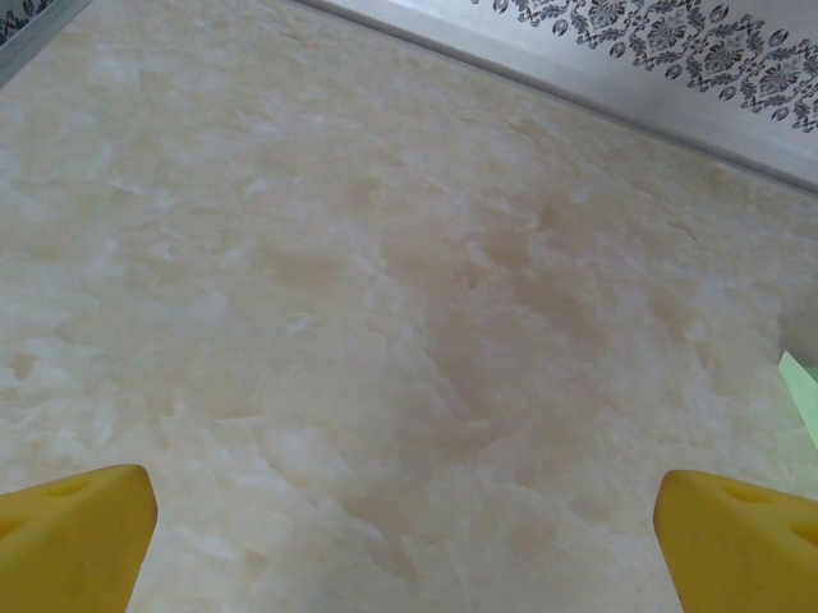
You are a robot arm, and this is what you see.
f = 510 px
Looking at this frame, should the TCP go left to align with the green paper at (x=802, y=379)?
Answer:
no
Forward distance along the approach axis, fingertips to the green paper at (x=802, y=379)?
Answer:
0.23 metres
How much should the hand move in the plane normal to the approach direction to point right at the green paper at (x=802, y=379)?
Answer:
right 0.28 metres, then down 0.13 metres
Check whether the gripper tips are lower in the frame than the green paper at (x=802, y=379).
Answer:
yes
